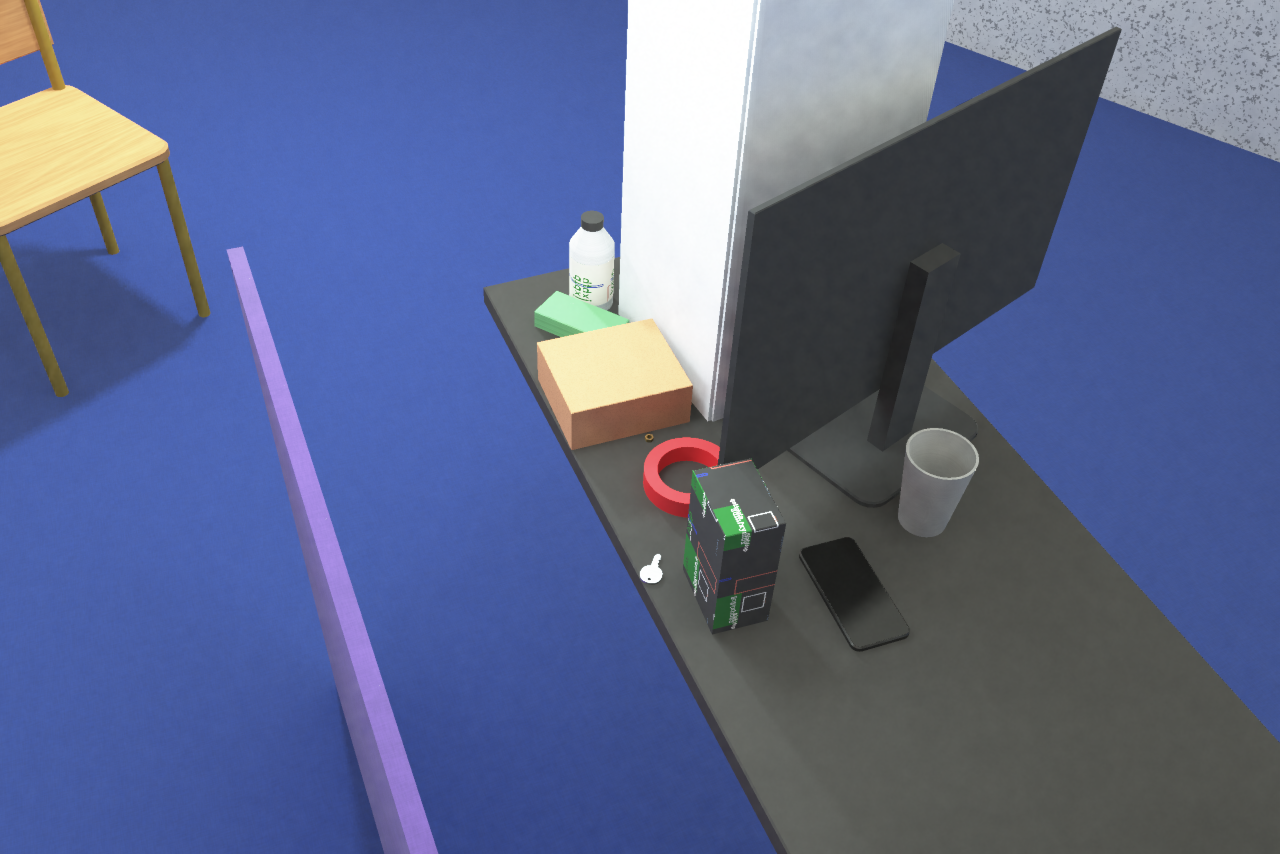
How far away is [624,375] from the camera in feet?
4.727

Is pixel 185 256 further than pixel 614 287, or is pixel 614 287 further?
pixel 185 256

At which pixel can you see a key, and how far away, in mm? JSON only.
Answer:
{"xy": [652, 572], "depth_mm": 1300}

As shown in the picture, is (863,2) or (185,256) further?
(185,256)

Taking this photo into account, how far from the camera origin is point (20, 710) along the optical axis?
2.079 metres

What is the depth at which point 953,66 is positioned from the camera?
3941 millimetres

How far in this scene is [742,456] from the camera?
1.252 meters

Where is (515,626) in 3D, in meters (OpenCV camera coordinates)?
(-0.237, 0.379, 2.248)

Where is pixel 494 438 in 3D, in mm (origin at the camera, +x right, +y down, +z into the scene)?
(-321, 25, 2607)

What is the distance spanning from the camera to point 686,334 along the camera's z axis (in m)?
1.454

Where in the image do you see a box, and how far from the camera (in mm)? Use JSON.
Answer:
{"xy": [732, 545], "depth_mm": 1149}

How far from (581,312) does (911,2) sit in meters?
0.592

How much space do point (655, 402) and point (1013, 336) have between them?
176.6cm

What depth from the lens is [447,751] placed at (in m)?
2.053

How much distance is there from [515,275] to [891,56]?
1895 mm

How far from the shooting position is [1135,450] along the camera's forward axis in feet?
8.717

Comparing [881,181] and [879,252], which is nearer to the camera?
[881,181]

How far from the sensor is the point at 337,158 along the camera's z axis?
11.134 feet

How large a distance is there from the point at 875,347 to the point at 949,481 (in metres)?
0.171
